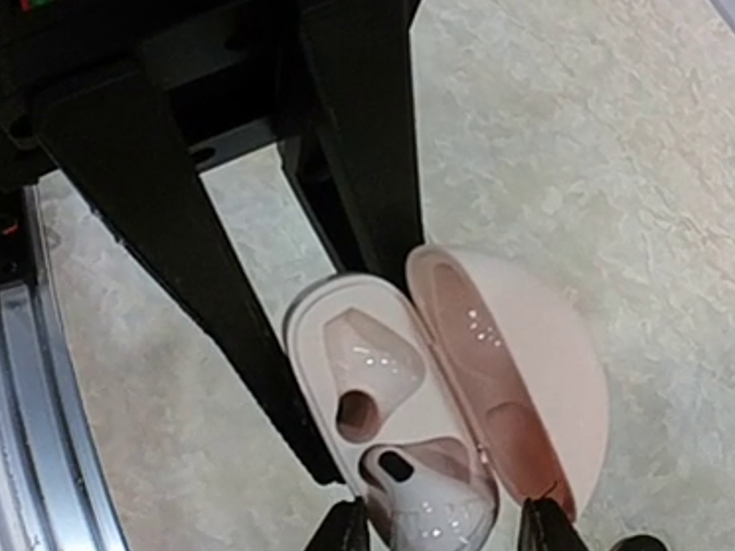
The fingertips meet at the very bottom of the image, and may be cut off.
The remaining forward travel before the fingers are even with the pink charging case at (475, 374) is 0.013 metres.
Lining up the fingers on the pink charging case at (475, 374) means moving them 0.005 metres right and 0.021 metres up.
Straight-line range from the fingertips to the white earbud at (443, 516): 0.012 metres.
